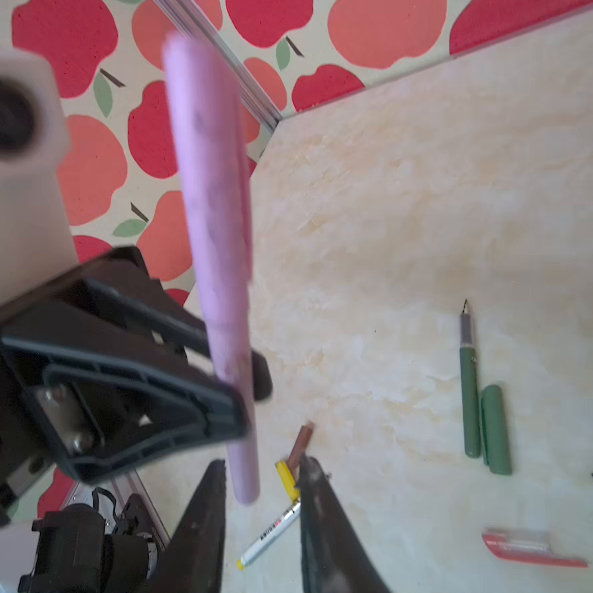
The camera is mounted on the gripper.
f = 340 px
Question: distance from fingertips to the dark green pen at (470, 399)? Report lengths in cm.
Answer: 24

